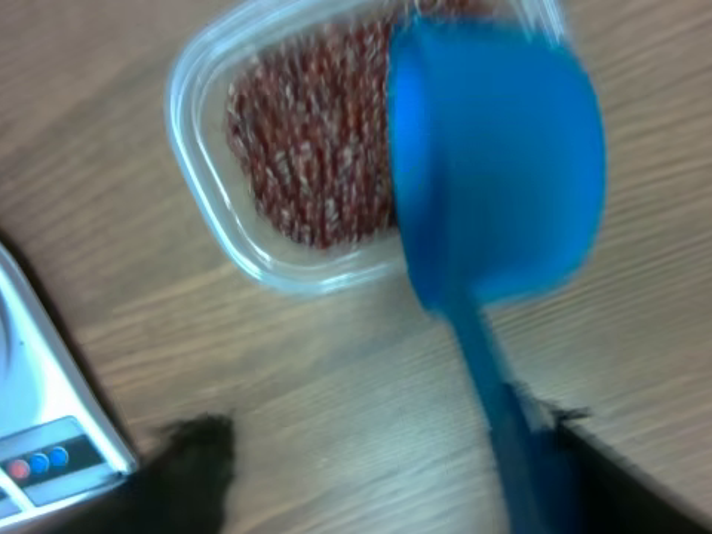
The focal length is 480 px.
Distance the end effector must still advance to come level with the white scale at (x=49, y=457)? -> Approximately 5.8 in.
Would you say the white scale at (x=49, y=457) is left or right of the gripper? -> Confirmed: left.
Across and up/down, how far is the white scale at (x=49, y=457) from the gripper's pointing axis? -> The gripper should go 8.5 in left and 6.4 in down.
